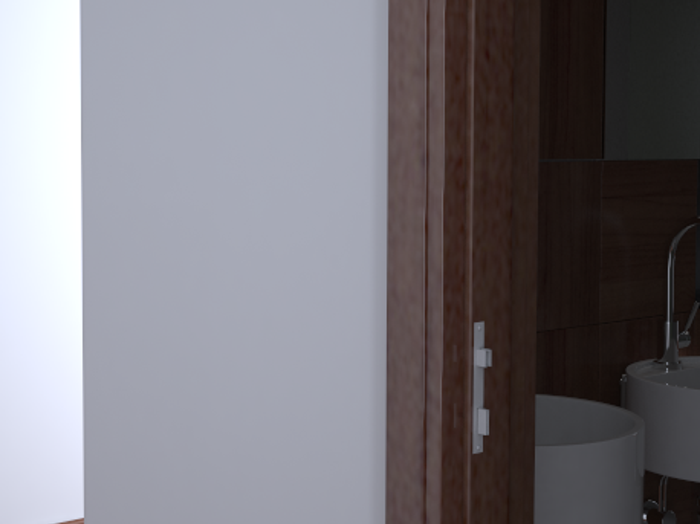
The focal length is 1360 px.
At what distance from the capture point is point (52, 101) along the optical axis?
4.11 metres

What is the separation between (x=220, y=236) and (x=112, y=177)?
0.91 ft

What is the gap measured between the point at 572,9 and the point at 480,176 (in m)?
1.23

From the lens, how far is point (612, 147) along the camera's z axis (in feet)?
8.60

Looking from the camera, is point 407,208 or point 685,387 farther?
point 685,387

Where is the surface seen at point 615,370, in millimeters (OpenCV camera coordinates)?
(523, 213, 2681)

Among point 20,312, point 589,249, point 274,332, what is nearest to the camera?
point 274,332

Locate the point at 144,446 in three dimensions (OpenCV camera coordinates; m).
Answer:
(-0.29, 0.26, 1.92)

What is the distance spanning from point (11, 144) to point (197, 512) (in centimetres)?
245

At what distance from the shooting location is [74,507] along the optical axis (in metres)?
4.27

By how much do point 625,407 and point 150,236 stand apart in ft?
3.74

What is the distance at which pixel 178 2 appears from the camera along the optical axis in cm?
179

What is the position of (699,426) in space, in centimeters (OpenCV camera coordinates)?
(62, 29, 243)

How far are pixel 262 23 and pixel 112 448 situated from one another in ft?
2.27

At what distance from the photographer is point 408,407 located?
142 centimetres

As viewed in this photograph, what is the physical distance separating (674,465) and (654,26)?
0.86 metres

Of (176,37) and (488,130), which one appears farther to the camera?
(176,37)

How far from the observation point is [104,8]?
1.93 metres

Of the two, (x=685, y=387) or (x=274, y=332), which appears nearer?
(x=274, y=332)

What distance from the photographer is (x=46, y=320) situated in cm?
416

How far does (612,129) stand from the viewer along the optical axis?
2617mm

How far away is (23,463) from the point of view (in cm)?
414

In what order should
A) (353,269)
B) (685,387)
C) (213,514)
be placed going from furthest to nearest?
(685,387)
(213,514)
(353,269)
